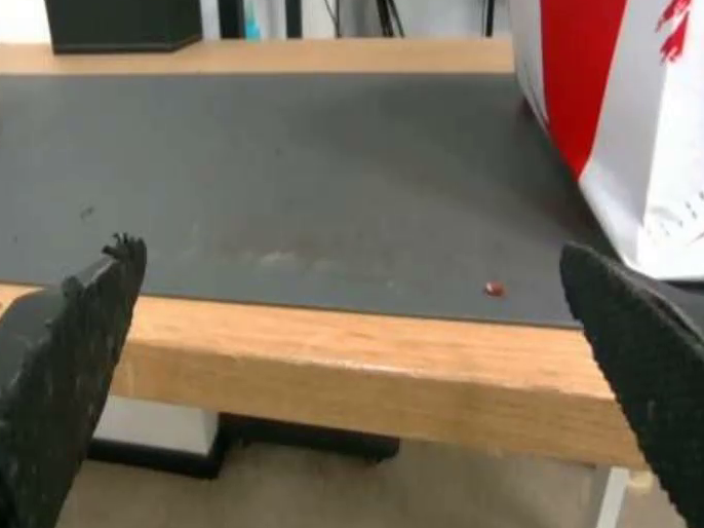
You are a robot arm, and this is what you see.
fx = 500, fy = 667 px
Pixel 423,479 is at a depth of 1.180 m.
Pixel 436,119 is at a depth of 0.448 m.
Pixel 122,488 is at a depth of 1.152 m.
